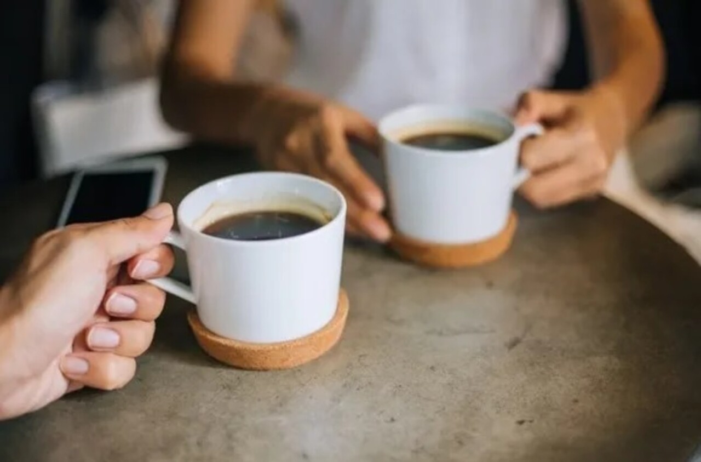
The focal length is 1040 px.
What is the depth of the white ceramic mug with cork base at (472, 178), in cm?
81.3
